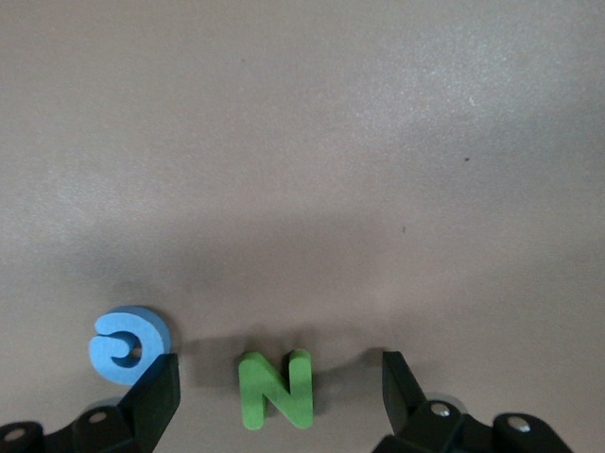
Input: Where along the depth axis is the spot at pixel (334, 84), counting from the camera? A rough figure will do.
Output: Roughly 0.14 m from the viewpoint.
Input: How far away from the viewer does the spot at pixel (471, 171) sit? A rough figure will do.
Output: I'd estimate 0.14 m.
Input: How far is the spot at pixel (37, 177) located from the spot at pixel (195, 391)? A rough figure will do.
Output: roughly 0.11 m
